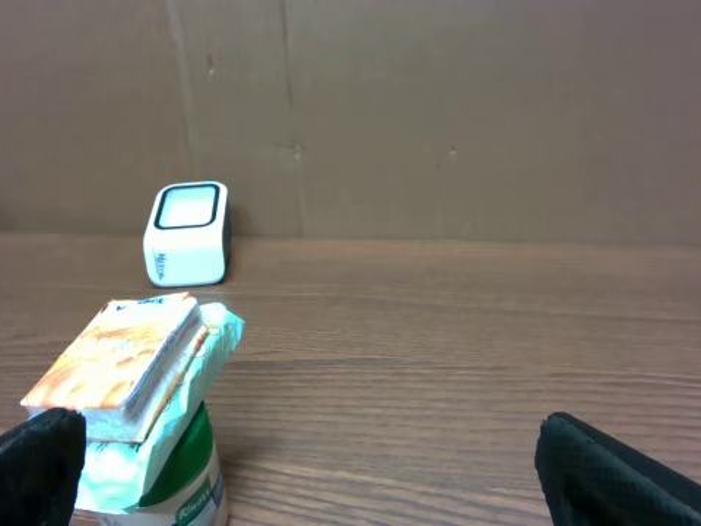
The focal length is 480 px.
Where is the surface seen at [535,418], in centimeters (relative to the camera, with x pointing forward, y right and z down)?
(34.3, 12.9, 10.9)

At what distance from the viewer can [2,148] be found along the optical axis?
0.67 meters

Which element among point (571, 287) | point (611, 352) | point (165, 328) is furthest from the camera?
point (571, 287)

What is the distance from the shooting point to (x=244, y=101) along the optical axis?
585mm

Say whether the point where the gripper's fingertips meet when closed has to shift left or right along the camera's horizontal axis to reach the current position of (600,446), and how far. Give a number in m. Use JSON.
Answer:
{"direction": "right", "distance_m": 0.048}

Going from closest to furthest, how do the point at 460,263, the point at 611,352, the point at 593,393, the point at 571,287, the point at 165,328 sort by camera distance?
the point at 165,328 → the point at 593,393 → the point at 611,352 → the point at 571,287 → the point at 460,263

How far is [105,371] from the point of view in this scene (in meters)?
0.20

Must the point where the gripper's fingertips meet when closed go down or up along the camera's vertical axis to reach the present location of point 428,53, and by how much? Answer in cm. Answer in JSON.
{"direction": "up", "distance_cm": 26.7}

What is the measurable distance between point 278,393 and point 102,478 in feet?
0.62

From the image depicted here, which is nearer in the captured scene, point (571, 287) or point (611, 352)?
point (611, 352)

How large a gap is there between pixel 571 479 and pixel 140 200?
693 mm

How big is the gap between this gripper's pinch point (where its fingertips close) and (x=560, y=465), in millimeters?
46

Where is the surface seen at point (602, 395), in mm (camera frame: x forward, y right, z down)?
(364, 185, 97)

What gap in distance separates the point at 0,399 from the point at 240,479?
23.0 centimetres

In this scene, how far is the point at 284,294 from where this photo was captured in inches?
20.12

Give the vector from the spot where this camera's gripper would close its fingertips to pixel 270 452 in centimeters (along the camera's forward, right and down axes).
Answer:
(22.4, -4.7, 9.4)

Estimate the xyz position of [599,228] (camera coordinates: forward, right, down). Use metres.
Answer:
(0.594, 0.299, -0.042)

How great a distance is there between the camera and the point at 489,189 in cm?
59.1

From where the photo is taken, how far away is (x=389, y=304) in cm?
48.6

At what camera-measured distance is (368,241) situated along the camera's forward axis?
2.065 ft

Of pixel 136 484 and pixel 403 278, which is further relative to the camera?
pixel 403 278

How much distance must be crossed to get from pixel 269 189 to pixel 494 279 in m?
0.31

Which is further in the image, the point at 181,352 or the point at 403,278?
the point at 403,278

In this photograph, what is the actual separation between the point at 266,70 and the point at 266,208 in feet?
0.58

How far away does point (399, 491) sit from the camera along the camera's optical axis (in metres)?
0.29

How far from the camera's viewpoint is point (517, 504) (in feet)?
0.93

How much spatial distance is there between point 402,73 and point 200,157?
0.28 meters
